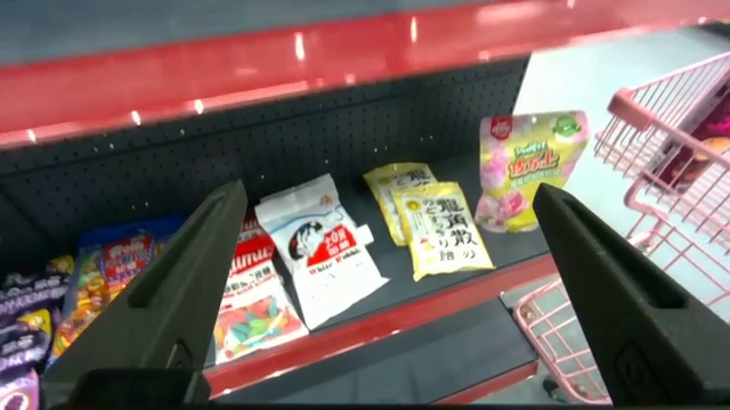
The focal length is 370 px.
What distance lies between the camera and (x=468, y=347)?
90.5 centimetres

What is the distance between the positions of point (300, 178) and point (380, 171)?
0.15m

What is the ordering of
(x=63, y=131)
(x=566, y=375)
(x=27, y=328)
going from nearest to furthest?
(x=63, y=131), (x=27, y=328), (x=566, y=375)

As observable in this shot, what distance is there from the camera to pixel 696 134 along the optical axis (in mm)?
525

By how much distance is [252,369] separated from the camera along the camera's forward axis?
495mm

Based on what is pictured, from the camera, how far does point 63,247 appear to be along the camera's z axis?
600mm

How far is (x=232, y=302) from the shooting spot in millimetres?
517

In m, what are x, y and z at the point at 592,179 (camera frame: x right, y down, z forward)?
(0.920, -0.140, 1.509)

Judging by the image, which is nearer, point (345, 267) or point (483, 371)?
point (345, 267)

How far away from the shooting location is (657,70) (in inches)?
93.57

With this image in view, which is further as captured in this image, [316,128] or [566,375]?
[566,375]

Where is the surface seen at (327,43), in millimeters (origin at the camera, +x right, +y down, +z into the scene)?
(-24, -108, 235)

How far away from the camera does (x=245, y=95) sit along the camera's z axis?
230 mm

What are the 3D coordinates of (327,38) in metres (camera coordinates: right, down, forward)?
(-0.024, -0.111, 0.234)

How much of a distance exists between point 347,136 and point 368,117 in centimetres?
5.0

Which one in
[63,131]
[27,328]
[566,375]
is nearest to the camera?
[63,131]

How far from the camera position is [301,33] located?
0.23 meters

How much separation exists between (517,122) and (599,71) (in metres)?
2.33

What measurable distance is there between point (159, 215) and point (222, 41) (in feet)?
1.63

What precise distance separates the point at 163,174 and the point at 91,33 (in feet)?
1.32

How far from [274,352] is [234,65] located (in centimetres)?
39.6

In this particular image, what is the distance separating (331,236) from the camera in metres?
0.58

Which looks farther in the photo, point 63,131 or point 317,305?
point 317,305
